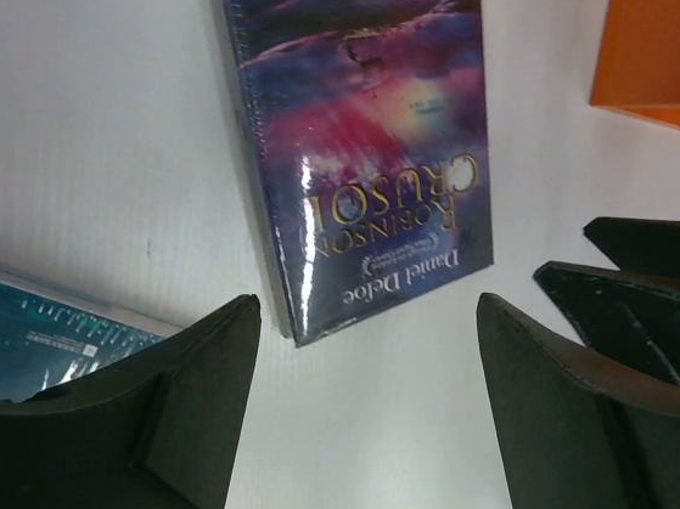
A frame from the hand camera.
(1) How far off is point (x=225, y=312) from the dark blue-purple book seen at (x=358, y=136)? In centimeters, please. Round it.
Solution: 14
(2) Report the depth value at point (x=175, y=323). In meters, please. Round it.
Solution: 0.24
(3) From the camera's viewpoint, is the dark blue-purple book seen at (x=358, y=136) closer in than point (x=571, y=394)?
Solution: No
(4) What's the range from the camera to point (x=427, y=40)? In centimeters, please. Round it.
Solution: 25
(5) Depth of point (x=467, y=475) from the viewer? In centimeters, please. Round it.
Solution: 39
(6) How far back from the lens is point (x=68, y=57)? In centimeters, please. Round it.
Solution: 19
